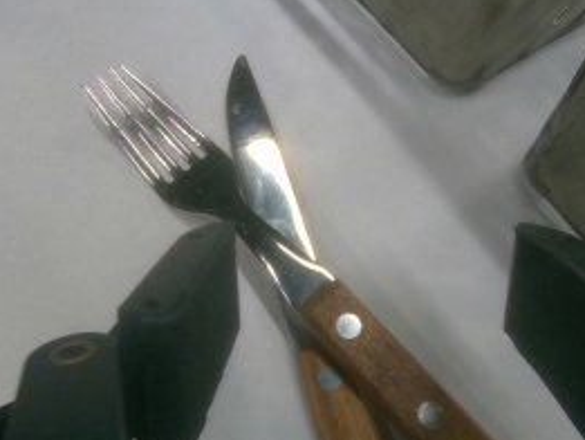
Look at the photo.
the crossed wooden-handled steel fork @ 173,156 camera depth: 16.3 cm.
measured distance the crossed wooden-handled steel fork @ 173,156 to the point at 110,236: 3.2 cm.
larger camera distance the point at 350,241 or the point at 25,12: The point at 25,12.
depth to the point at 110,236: 15.4 cm.
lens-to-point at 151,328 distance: 6.6 cm.
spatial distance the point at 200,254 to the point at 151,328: 2.1 cm.
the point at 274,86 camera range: 17.2 cm.
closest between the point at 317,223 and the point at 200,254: The point at 200,254.
